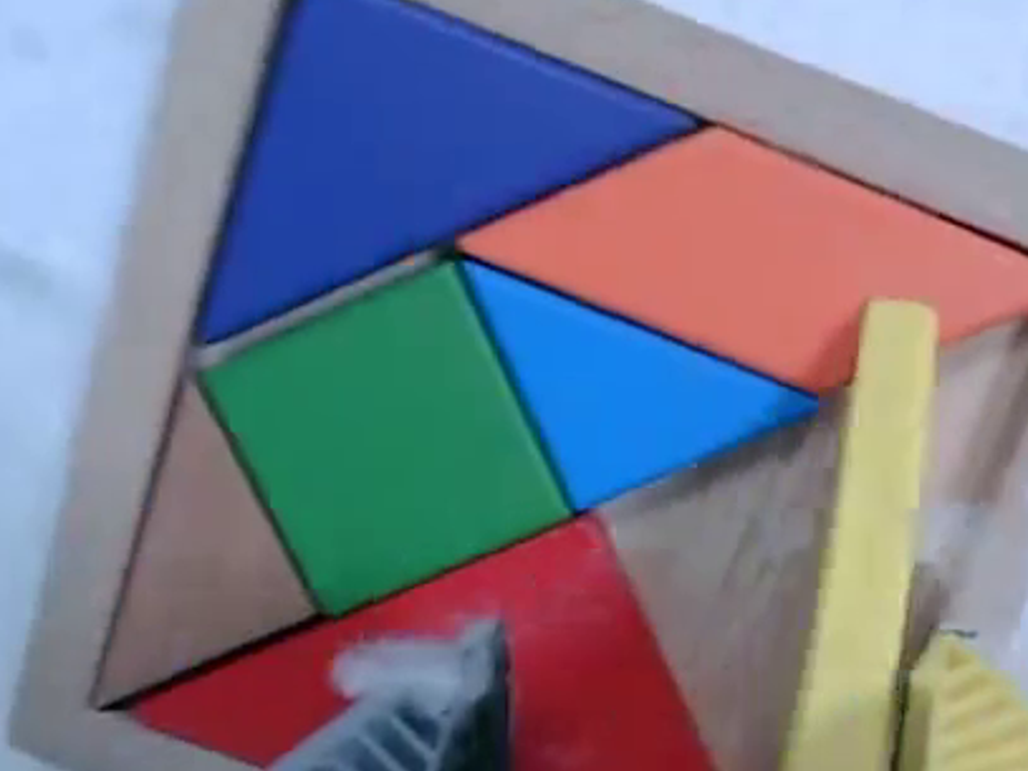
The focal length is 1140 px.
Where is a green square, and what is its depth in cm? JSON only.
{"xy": [387, 431], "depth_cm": 14.9}
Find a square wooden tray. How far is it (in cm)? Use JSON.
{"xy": [150, 345], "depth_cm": 15.1}
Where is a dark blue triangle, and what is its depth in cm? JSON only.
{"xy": [402, 127], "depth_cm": 14.1}
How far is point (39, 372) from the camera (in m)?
0.158
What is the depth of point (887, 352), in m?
0.136
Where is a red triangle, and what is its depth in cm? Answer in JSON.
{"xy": [577, 734], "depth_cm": 15.9}
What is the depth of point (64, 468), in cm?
16.1
